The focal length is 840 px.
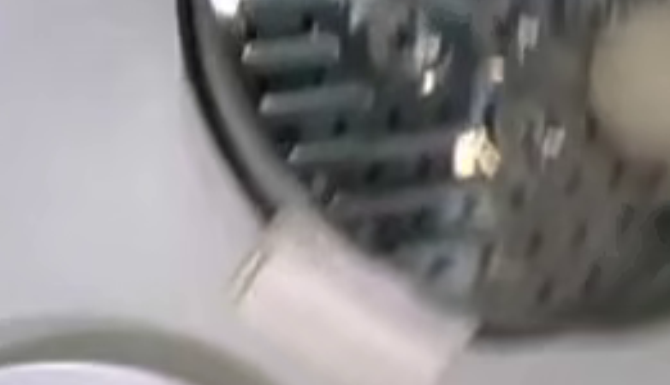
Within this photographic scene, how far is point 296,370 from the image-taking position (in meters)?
0.469

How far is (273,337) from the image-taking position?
1.551 ft

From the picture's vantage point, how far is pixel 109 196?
0.478 m

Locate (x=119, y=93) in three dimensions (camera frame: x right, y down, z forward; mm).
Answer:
(-117, -53, 489)

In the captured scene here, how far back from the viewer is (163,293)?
0.472m

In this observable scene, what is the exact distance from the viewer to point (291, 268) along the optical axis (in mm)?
483

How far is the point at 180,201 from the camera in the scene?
48.3 centimetres

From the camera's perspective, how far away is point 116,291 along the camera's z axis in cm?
46.9

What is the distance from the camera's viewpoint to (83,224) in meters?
0.474

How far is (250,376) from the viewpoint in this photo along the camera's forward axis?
1.526 feet

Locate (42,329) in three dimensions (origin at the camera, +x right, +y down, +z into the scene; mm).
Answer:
(-154, 74, 461)

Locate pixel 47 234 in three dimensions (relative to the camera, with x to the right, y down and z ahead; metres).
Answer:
(-0.152, 0.024, 0.470)
